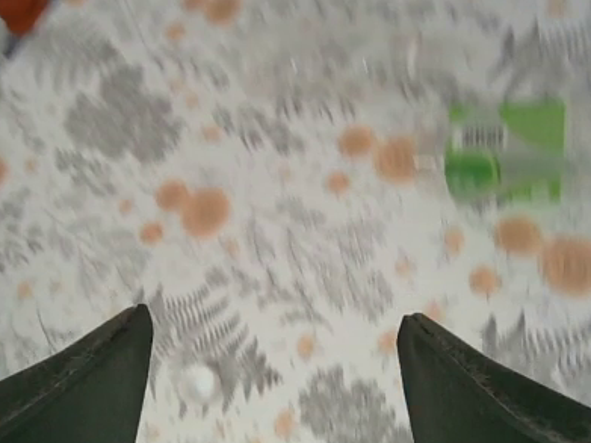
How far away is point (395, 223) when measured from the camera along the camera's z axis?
0.45 metres

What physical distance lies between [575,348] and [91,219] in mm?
425

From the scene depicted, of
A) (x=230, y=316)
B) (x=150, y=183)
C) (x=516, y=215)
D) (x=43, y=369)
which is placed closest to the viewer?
(x=43, y=369)

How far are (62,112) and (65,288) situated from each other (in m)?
0.20

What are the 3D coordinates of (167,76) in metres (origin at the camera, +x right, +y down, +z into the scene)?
(-0.129, -0.145, 0.597)

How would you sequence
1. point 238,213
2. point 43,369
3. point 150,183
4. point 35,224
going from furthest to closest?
point 35,224 → point 150,183 → point 238,213 → point 43,369

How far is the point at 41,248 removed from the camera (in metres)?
0.57

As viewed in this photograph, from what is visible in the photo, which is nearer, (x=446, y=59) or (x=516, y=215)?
(x=516, y=215)

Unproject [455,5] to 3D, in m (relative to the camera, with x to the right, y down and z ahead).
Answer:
(0.133, -0.180, 0.504)

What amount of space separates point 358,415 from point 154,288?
208mm

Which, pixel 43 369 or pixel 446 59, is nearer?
pixel 43 369

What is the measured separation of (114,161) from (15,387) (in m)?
0.52

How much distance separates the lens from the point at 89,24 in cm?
67.1

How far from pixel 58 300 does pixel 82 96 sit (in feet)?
0.74

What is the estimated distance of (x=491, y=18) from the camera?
1.597 feet

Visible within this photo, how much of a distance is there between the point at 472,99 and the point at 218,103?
0.23 metres

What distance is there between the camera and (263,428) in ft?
1.41

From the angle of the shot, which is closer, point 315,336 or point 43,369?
point 43,369

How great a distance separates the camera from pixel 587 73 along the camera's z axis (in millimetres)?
442

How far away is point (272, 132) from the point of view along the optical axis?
524mm

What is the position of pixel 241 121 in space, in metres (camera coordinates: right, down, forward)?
(-0.050, -0.090, 0.541)

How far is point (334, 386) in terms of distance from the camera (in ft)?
1.39

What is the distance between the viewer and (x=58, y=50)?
2.215ft
